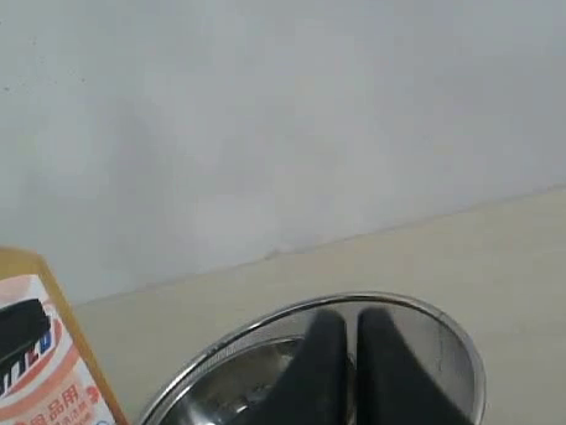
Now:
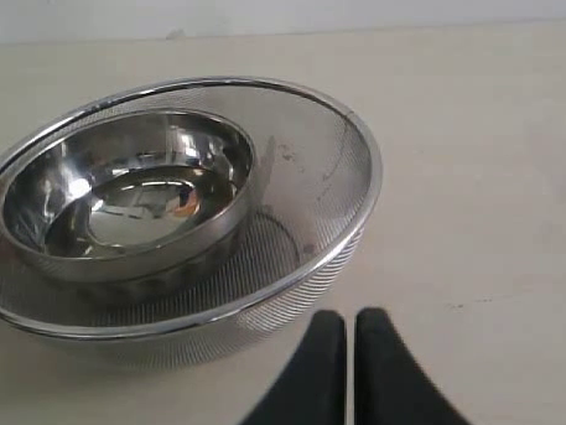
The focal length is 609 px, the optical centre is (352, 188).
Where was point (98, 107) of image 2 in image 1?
[216, 348]
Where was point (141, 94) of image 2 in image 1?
[251, 329]
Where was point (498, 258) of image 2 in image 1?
out of view
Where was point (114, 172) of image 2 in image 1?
[237, 411]
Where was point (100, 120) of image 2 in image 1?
[220, 361]
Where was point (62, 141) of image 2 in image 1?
[189, 389]
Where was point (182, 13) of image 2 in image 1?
[277, 235]
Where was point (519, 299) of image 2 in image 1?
out of view
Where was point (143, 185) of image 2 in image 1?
hidden
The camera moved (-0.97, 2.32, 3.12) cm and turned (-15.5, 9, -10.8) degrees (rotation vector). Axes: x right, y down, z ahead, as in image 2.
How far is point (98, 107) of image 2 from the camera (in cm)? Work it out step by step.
Match in image 1: (216, 348)
Lens distortion: small
With the camera's turn undone = (216, 348) rotated by (15.5, -9, 10.8) degrees = (103, 146)
Disparity in y = 146 - 107 = 39 px
Pixels from centre = 146 - 188 = -42 px
Depth = (focal length × move down - pixels from centre × move ahead) / disparity = (609 × 2.32 - (-42) × 3.12) / 39 = (1412.88 - (-131.04)) / 39 = 1543.92 / 39 = 39.6 cm
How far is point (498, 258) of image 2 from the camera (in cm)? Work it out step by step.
Match in image 1: out of view, so can't triangulate
Estimated depth ≈ 37.1 cm
